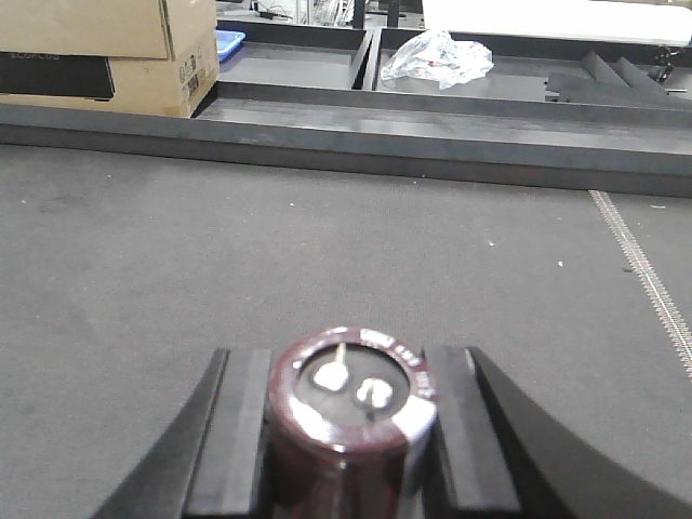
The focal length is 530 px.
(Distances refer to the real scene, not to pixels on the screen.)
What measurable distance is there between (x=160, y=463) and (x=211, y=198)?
30.79 inches

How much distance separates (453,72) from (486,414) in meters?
1.443

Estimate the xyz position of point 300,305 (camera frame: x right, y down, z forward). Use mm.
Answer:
(-56, 79, 654)

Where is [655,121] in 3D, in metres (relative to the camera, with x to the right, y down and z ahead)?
(0.611, -0.235, 1.077)

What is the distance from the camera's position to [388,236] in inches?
30.49

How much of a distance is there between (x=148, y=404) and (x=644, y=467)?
46.9 centimetres

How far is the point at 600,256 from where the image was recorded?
752 mm

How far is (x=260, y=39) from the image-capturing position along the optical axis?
5.926 feet

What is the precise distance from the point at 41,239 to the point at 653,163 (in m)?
0.912

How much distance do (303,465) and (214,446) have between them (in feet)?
0.047

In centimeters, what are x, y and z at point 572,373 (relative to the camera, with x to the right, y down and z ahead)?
(24.2, 14.3, 58.2)

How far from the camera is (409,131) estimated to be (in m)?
1.039

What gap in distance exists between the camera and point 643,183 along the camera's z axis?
0.881 metres

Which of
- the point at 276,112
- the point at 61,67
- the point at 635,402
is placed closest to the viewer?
the point at 635,402

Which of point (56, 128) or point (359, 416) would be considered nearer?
point (359, 416)

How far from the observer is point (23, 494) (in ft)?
1.484

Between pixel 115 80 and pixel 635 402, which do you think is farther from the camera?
pixel 115 80

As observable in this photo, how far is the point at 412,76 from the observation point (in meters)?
1.459

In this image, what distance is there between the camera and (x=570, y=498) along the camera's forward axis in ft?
0.216

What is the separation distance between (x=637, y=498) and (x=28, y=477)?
532mm

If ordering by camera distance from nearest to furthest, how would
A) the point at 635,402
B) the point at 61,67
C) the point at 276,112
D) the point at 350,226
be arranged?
the point at 635,402, the point at 350,226, the point at 61,67, the point at 276,112

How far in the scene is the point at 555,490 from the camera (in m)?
0.068

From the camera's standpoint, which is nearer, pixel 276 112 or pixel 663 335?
pixel 663 335
